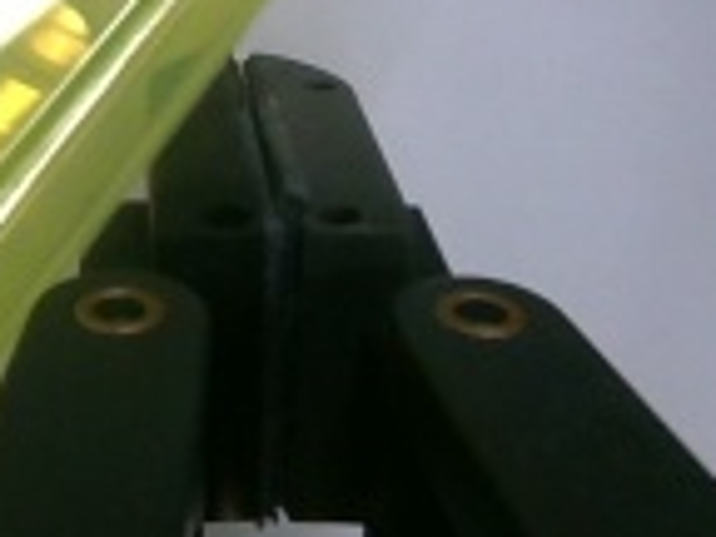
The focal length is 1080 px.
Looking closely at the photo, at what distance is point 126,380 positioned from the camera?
67mm

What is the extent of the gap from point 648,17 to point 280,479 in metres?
0.11

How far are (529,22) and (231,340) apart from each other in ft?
0.31

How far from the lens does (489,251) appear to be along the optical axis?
0.15m

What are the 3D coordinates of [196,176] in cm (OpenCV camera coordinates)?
(-1.4, -0.8, 8.8)

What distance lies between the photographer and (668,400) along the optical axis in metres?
0.15

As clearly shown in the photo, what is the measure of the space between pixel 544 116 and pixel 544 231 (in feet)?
0.06

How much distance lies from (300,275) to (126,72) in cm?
5.5

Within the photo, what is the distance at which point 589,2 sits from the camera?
16.7 centimetres

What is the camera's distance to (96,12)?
0.13m

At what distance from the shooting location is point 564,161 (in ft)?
0.51

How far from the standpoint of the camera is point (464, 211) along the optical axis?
0.481ft

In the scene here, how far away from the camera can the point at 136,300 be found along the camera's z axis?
0.247ft

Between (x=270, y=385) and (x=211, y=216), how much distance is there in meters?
0.01

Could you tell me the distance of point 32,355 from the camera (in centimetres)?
6.8

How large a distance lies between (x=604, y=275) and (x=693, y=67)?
1.59 inches

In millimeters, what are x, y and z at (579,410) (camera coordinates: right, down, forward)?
(13, 8, 68)

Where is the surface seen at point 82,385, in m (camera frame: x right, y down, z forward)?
(-0.017, 0.007, 0.066)
